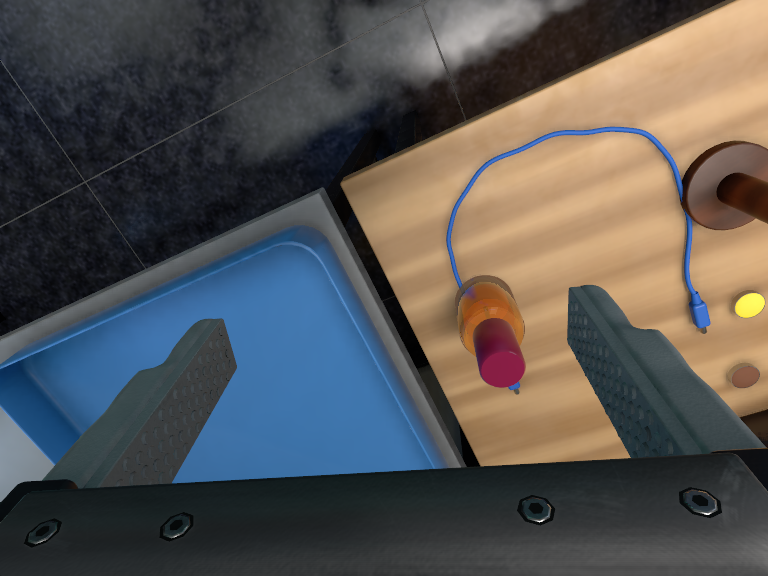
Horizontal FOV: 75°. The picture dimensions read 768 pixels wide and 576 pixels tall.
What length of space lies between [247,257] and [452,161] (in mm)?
189

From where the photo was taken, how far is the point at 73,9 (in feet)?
3.592

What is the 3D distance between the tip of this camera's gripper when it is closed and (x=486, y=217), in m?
0.296

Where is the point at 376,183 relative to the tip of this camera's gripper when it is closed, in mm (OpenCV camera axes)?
(-10, -104, 266)

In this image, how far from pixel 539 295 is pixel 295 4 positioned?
920 mm

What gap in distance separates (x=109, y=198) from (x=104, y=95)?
0.820ft

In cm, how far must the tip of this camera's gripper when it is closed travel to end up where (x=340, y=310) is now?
32.0

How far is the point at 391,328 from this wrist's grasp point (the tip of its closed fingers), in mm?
334

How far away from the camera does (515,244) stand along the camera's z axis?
446 millimetres

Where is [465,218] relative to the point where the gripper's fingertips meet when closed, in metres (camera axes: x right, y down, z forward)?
(0.069, -0.075, 0.275)

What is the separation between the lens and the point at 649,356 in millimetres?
115

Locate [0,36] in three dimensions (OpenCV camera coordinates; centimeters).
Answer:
(-86.6, -56.8, 112.7)

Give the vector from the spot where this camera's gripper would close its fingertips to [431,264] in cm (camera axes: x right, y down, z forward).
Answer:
(4.1, -3.5, 29.5)

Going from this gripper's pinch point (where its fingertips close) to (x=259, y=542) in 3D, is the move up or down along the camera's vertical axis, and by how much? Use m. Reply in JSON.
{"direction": "down", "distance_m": 0.021}

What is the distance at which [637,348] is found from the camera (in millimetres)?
118

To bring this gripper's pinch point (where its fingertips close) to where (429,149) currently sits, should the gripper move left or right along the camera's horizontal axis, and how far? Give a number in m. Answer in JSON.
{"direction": "right", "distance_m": 0.035}

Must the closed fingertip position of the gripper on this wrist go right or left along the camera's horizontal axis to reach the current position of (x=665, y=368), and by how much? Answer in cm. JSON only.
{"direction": "right", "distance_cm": 5.9}

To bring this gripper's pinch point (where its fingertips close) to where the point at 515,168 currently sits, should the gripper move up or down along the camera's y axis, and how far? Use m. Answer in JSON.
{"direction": "up", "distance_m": 0.114}

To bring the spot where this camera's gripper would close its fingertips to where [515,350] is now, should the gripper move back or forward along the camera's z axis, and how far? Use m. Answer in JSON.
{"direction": "forward", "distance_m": 0.196}

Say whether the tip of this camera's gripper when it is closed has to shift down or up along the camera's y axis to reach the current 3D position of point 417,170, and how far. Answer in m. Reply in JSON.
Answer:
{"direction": "up", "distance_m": 0.113}
